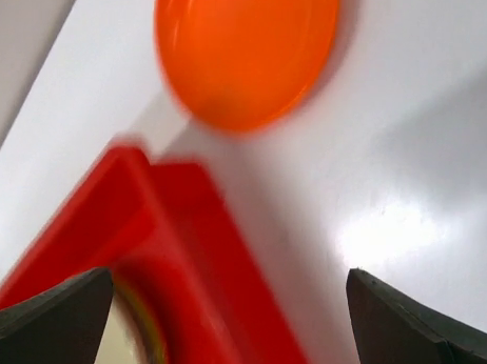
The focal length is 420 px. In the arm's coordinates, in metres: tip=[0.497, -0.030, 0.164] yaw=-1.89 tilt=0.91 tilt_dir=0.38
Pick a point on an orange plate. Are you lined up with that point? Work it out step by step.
Orange plate: at (250, 39)
Going straight down, the gripper lands at: (382, 217)
Gap right in the image ≈ -0.098 m
Gap up in the image ≈ 0.114 m
Image right, in the arm's axes = (cos(yaw), sin(yaw)) = (cos(-1.89), sin(-1.89)) = (-0.314, -0.949)
Image up, in the arm's axes = (-sin(yaw), cos(yaw)) = (0.949, -0.314)
Move = gap right × image right + gap up × image up = -0.098 × (-0.314, -0.949) + 0.114 × (0.949, -0.314) = (0.139, 0.057) m
New position = tip + move = (0.497, -0.030) + (0.139, 0.057) = (0.636, 0.027) m
Distance to move = √(0.139² + 0.057²) = 0.150 m
Lined up (within 0.02 m)? 0.150 ≥ 0.02, so no
